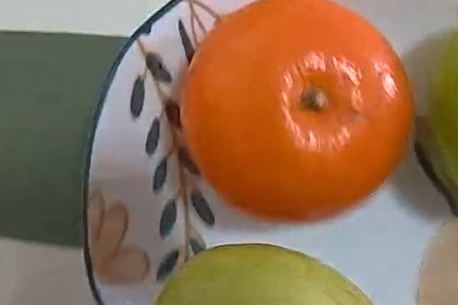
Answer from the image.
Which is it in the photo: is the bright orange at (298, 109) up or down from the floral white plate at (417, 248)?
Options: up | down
up

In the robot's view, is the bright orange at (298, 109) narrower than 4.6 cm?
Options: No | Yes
No

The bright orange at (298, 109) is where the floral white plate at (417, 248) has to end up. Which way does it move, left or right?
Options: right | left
left

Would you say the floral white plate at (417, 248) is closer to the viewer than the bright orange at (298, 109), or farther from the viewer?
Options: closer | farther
farther

